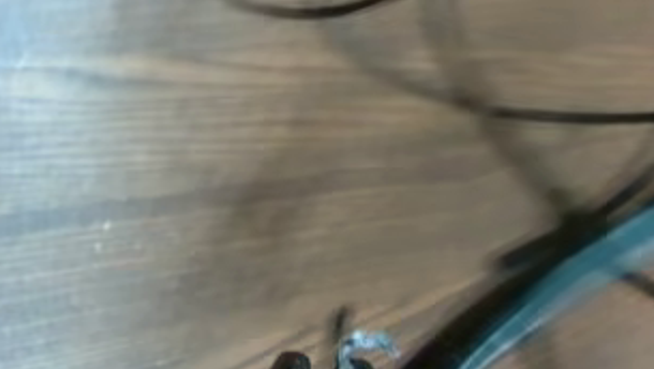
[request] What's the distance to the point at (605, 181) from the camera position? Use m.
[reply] around 0.585 metres
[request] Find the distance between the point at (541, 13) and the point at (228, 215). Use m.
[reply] around 0.294 metres
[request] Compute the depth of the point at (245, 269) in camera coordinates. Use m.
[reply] around 0.400 metres
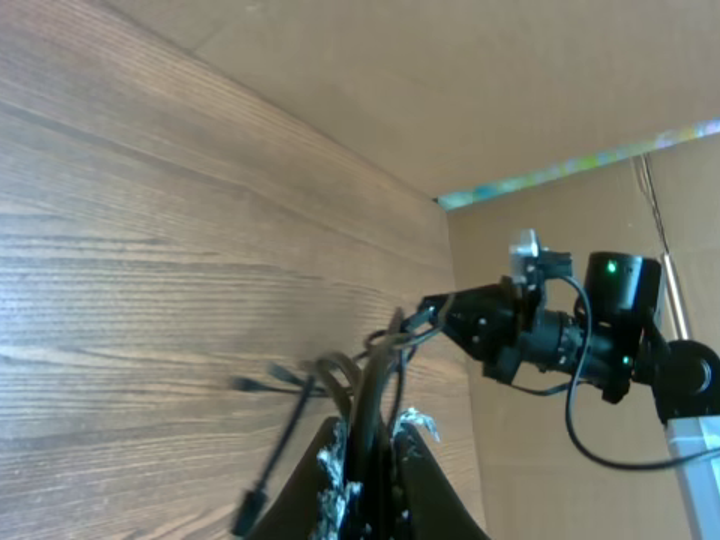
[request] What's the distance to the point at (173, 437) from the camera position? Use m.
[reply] around 0.495 metres
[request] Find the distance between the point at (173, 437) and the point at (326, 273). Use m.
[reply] around 0.339 metres
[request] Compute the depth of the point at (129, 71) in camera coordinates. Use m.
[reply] around 0.547 metres
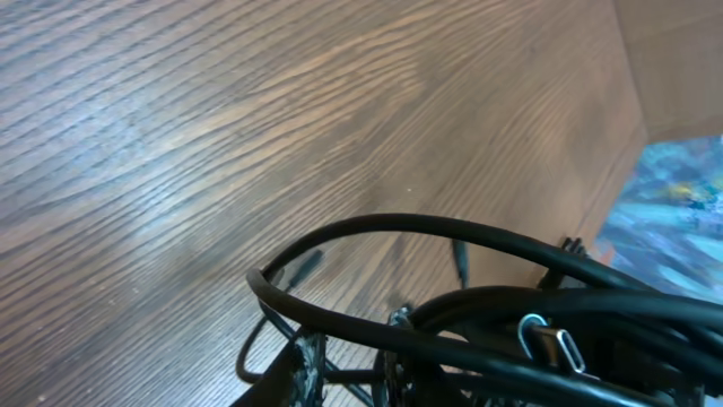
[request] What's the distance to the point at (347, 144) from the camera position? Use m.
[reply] around 0.308 metres
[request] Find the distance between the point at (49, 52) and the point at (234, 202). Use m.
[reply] around 0.128 metres
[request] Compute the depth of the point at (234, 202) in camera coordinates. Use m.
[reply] around 0.252 metres
